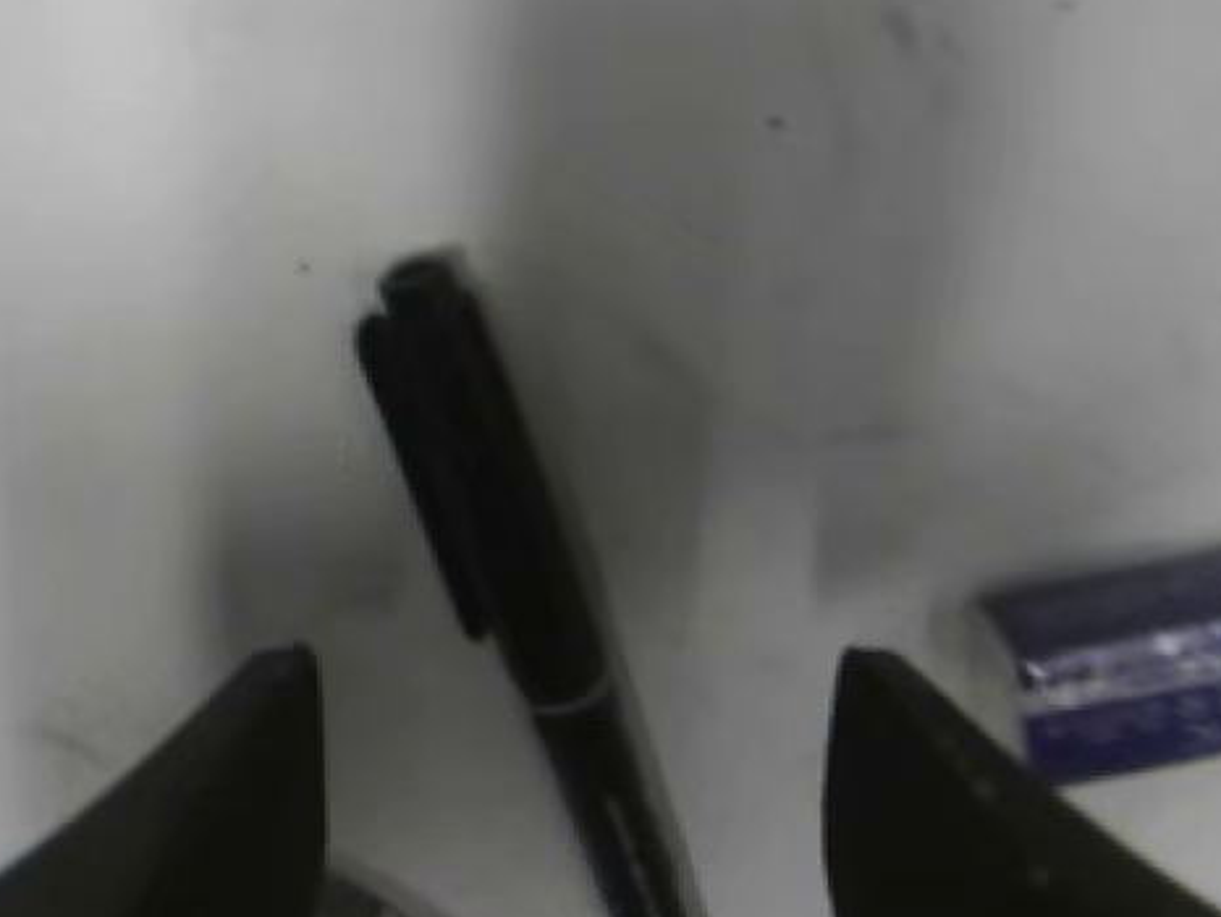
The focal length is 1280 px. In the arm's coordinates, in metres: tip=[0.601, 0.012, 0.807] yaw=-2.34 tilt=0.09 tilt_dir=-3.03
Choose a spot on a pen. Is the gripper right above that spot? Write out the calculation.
Pen: at (431, 365)
Where the gripper would land: (554, 608)
Error right in the picture ≈ -0.013 m
Error up in the picture ≈ 0.031 m
Picture right, in the arm's axes = (cos(yaw), sin(yaw)) = (cos(-2.34), sin(-2.34)) = (-0.696, -0.718)
Picture up, in the arm's axes = (-sin(yaw), cos(yaw)) = (0.718, -0.696)
Move = error right · picture right + error up · picture up = -0.013 · (-0.696, -0.718) + 0.031 · (0.718, -0.696) = (0.031, -0.012) m
New position = tip + move = (0.601, 0.012) + (0.031, -0.012) = (0.632, 0.000) m
Distance to move = √(0.031² + (-0.012)²) = 0.033 m
Lined up (within 0.02 m)? 0.033 ≥ 0.02, so no
